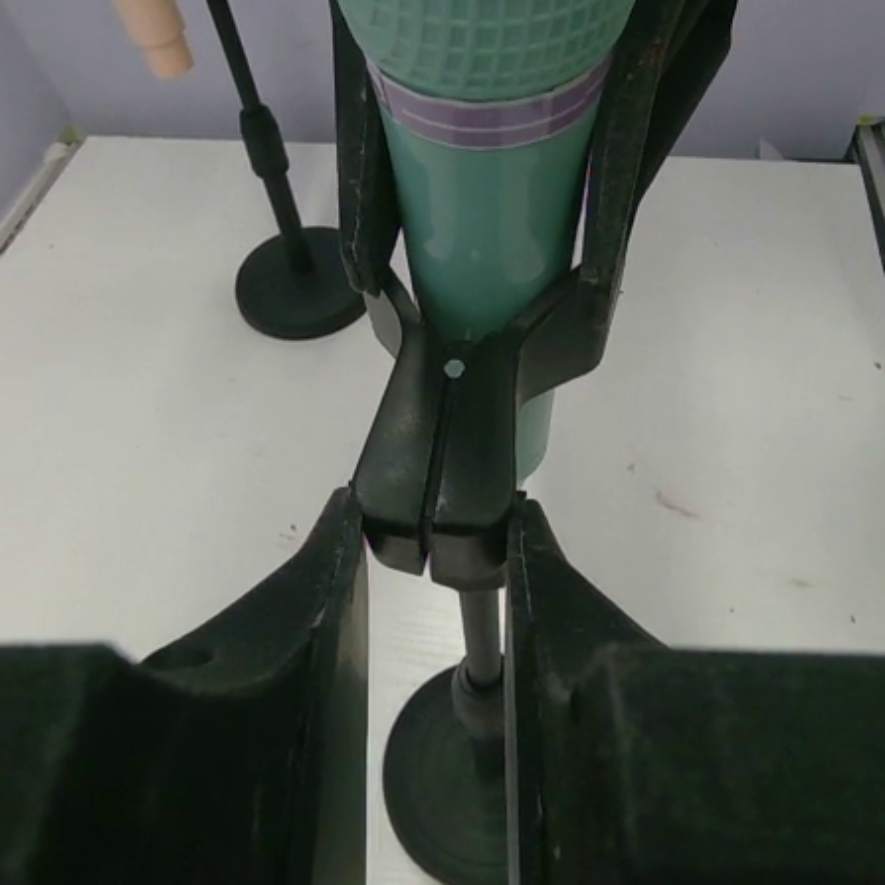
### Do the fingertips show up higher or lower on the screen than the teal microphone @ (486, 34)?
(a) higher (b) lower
b

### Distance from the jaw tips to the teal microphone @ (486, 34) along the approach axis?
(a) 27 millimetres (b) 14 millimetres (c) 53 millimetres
b

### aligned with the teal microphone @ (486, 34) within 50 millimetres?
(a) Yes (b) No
b

